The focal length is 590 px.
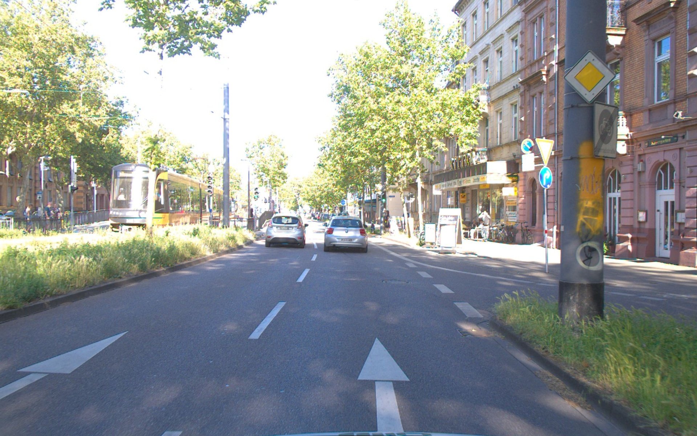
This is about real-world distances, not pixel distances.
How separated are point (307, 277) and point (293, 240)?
10694 millimetres

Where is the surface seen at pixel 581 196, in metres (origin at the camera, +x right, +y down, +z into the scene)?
(10.87, -0.84, 28.03)

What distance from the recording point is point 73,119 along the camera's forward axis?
175 feet

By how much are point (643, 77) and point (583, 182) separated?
591 centimetres

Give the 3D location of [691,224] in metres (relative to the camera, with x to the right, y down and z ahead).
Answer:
(10.56, 0.29, 18.36)

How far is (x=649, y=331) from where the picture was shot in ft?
21.4

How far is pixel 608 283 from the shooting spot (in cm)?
1494

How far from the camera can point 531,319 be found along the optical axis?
24.7 feet

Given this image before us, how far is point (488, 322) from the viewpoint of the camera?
8756 mm

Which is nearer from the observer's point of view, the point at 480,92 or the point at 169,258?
the point at 169,258

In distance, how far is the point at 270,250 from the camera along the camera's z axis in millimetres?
23958

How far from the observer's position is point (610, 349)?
5210 mm

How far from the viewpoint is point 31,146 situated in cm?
5551

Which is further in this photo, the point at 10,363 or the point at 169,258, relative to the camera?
the point at 169,258

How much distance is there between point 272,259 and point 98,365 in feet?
43.5

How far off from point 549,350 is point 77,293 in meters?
7.34

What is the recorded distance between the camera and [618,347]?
5.31 m

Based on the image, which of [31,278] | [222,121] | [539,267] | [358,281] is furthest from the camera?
[222,121]

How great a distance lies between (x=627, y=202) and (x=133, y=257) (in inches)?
696

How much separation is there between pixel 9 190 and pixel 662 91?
3081 inches

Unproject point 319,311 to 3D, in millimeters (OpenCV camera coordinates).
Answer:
(-546, 1455, 9206)

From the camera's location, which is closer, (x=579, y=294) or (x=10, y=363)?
(x=10, y=363)

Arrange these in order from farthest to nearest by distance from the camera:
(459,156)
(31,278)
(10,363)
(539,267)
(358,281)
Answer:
1. (459,156)
2. (539,267)
3. (358,281)
4. (31,278)
5. (10,363)
